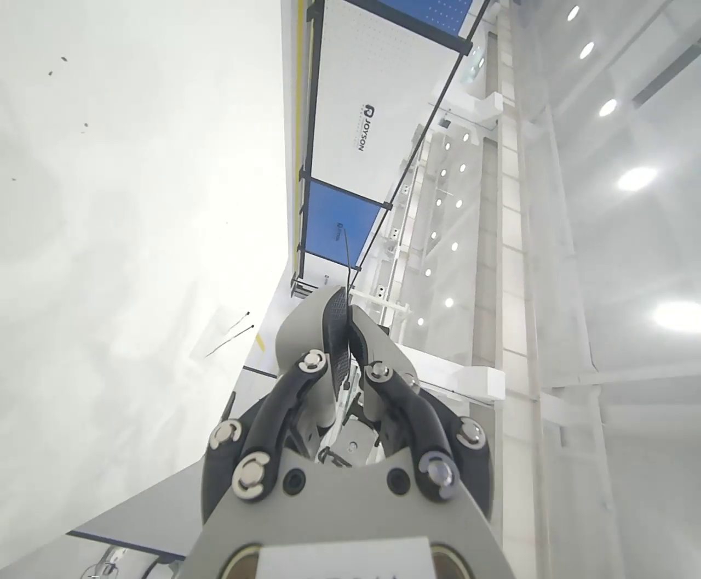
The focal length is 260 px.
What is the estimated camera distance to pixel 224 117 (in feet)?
0.867

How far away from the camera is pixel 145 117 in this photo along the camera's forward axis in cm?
17.7

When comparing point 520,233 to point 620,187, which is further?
point 520,233

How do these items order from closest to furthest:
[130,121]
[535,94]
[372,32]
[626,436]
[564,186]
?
[130,121] → [372,32] → [626,436] → [564,186] → [535,94]

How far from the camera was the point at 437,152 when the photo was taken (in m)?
6.658

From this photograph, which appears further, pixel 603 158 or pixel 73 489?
pixel 603 158

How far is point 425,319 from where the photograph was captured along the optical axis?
5887mm

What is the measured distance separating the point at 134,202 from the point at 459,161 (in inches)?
303.34

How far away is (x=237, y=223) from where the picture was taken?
0.379 metres

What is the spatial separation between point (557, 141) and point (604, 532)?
595.8cm

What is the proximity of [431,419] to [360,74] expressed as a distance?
8.413ft

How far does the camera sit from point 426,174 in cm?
654.1

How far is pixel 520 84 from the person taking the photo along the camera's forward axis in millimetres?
5412

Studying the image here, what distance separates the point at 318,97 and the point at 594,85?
16.738ft

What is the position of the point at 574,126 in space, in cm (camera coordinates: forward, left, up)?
(419.1, -397.6, 314.7)

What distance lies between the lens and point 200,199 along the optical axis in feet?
0.898

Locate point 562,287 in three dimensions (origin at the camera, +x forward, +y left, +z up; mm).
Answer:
(3881, -3422, 303)

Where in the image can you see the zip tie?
(347, 257)
